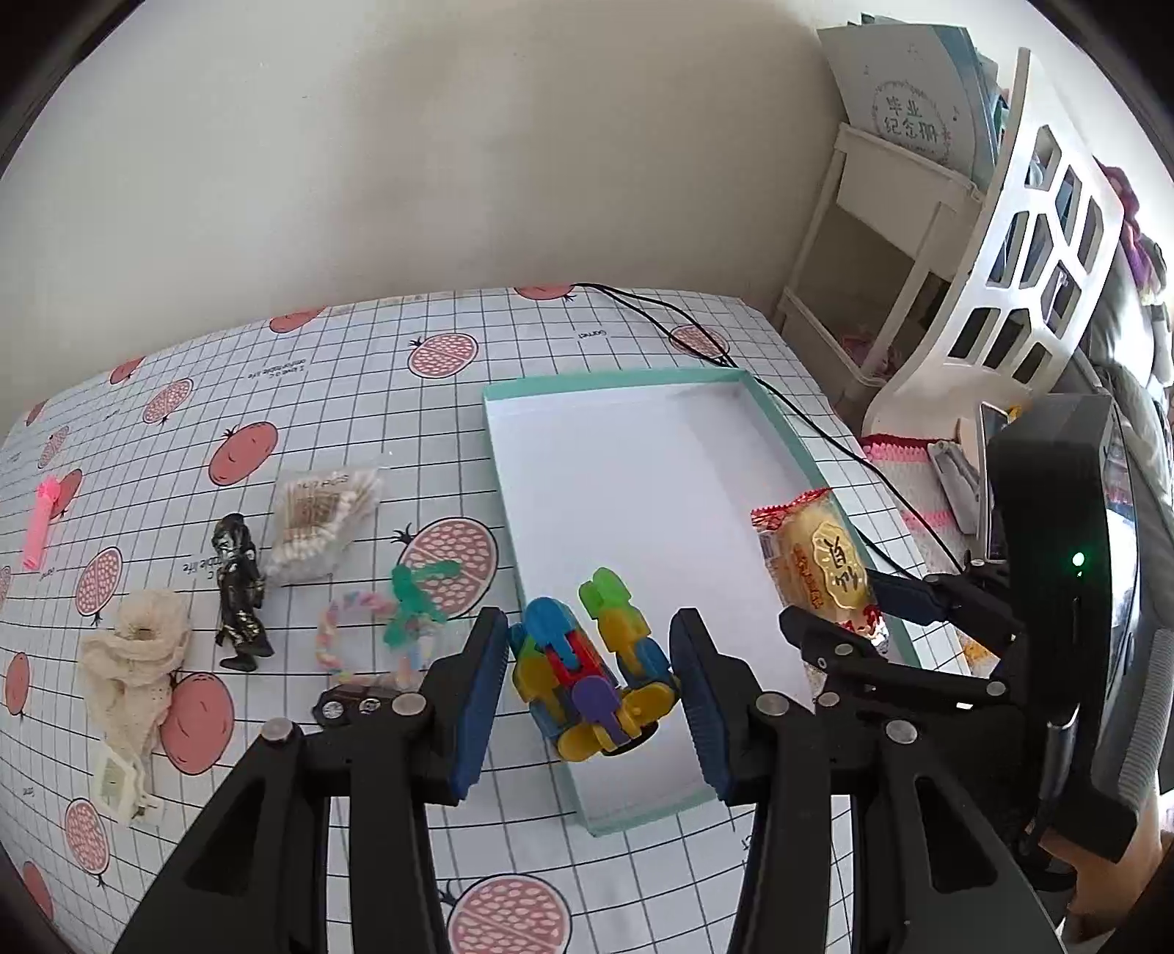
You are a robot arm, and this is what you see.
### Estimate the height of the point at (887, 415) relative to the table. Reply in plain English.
Measured up from the table, the point at (887, 415) is at 3.1 centimetres.

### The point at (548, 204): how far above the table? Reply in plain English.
The point at (548, 204) is 8.6 centimetres above the table.

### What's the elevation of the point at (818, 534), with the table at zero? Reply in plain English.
The point at (818, 534) is 10.0 centimetres above the table.

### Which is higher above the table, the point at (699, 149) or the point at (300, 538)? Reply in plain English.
Of the point at (699, 149) and the point at (300, 538), the point at (699, 149) is higher.

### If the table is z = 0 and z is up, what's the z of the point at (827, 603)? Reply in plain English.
The point at (827, 603) is 9.3 centimetres above the table.

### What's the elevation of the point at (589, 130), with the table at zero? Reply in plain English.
The point at (589, 130) is 18.4 centimetres above the table.

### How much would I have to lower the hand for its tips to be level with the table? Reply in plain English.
The tool tip's height over the table is 11.9 centimetres.

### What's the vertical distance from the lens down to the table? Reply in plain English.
The lens's height over the table is 24.5 centimetres.

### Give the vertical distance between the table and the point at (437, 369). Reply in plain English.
Relative to the table, the height of the point at (437, 369) is 0.0 centimetres.

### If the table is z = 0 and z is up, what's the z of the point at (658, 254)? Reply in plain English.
Relative to the table, the height of the point at (658, 254) is 2.6 centimetres.

